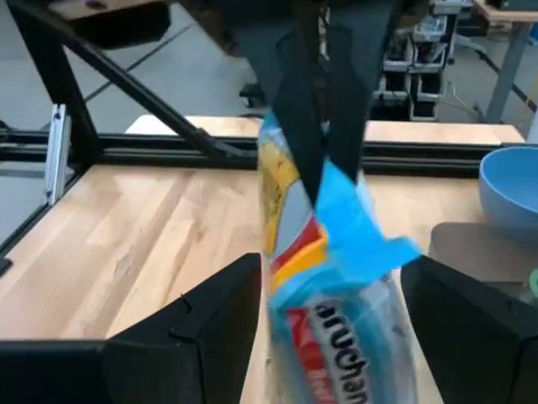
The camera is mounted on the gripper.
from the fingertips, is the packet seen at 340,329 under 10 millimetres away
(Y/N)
N
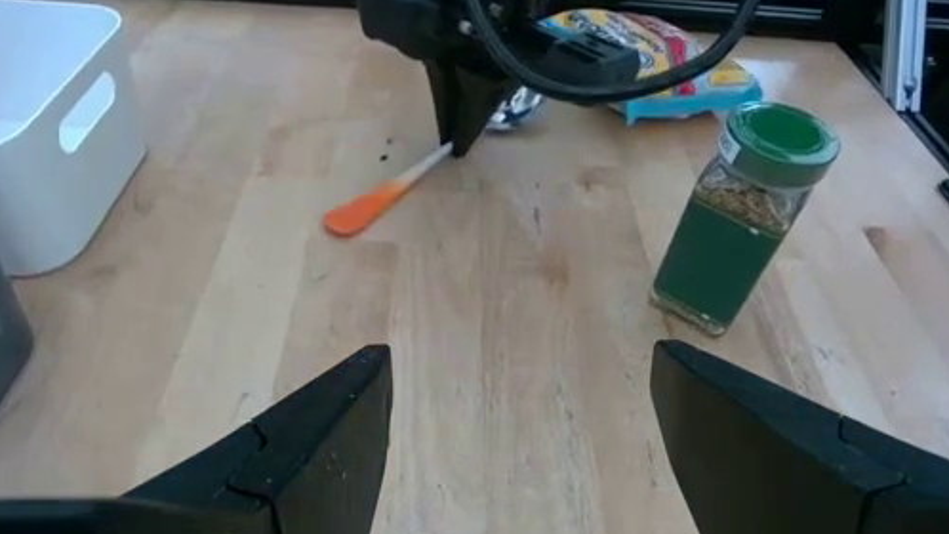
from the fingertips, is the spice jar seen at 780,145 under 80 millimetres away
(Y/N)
N
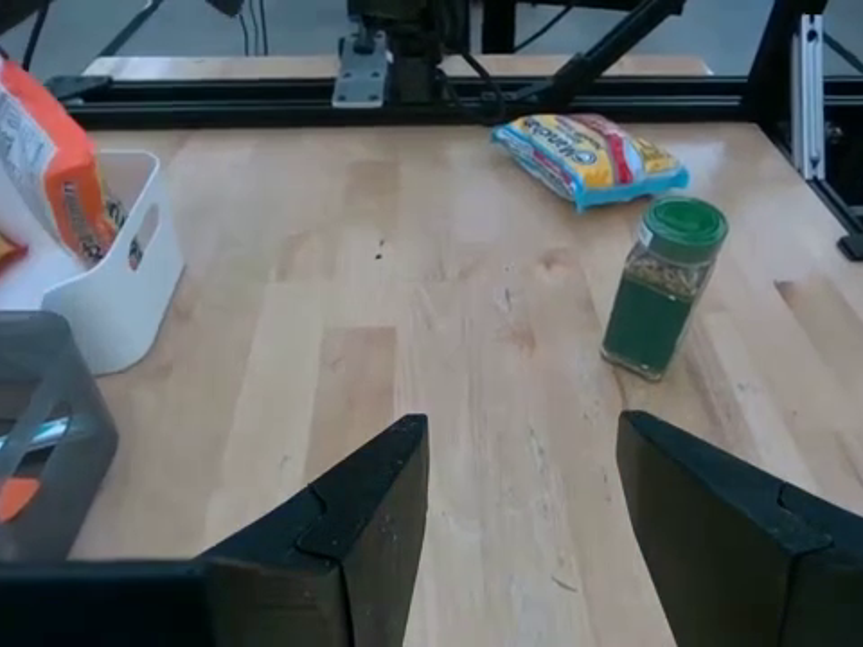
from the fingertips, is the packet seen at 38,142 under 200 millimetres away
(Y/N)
N
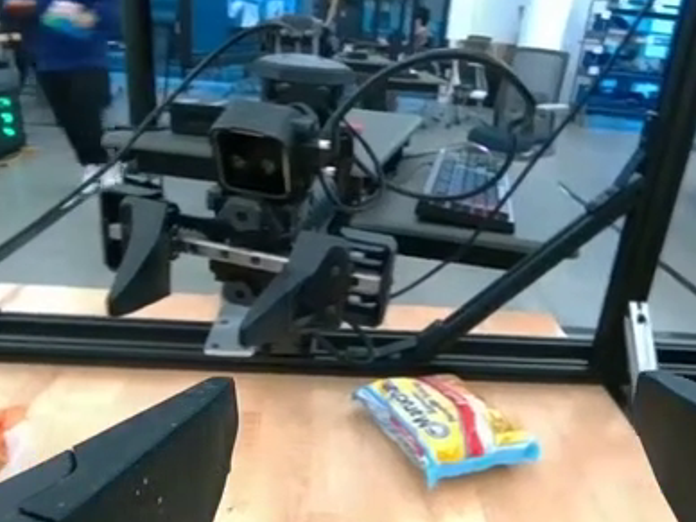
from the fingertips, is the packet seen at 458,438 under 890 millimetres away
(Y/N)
Y
